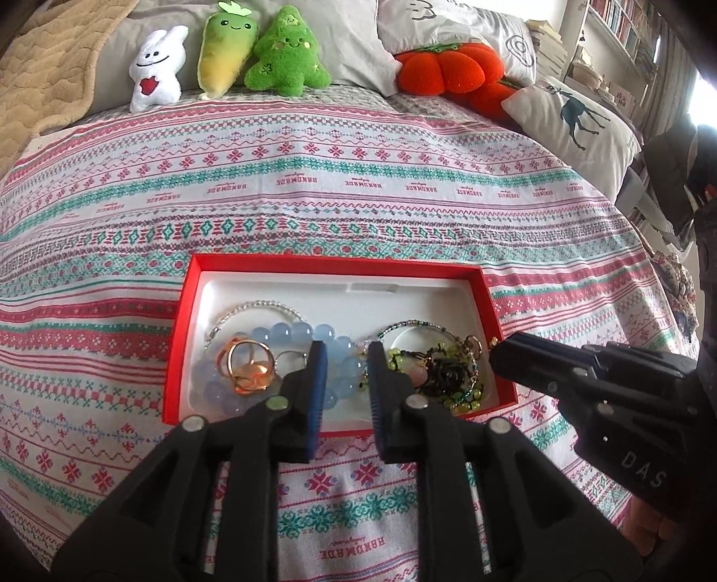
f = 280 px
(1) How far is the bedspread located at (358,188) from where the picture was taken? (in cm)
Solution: 28 cm
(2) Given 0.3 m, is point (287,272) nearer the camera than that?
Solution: yes
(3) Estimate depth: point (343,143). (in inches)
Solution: 12 in
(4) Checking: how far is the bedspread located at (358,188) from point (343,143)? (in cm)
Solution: 7 cm
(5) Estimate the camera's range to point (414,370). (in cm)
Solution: 14 cm
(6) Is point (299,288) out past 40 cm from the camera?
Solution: no
